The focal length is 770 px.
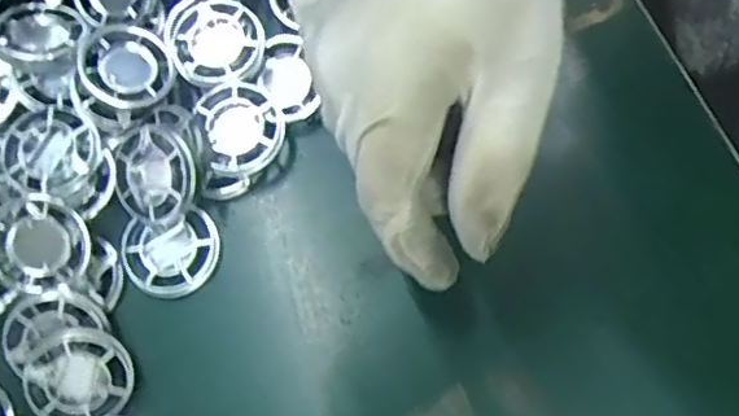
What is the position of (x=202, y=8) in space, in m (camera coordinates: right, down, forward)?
(-0.072, -0.087, 0.332)

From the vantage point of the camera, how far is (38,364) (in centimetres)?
28.8

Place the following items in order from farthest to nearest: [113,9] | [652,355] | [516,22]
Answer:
1. [113,9]
2. [652,355]
3. [516,22]

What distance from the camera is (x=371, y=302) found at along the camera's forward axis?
1.043 feet

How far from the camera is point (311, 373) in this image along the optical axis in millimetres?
318

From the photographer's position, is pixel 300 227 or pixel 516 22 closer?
pixel 516 22

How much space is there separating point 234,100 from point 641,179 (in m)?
0.177

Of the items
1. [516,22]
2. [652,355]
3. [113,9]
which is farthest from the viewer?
[113,9]

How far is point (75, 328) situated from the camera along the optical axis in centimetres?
28.9

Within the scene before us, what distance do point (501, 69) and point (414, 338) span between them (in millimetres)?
129

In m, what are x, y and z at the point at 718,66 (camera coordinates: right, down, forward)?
(0.172, -0.070, 0.380)

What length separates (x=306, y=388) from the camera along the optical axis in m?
0.318

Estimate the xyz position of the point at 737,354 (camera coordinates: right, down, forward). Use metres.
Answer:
(0.143, 0.057, 0.301)

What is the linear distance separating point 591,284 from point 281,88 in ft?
0.509

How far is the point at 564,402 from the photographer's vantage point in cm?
30.3

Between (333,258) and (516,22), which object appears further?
(333,258)

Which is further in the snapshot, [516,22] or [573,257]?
[573,257]

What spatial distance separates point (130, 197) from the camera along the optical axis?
1.021 feet

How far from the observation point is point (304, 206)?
32.6 centimetres

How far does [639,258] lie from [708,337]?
40 millimetres

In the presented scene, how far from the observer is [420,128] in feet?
0.774

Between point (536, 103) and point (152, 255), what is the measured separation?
167 millimetres

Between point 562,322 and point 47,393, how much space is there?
0.204m
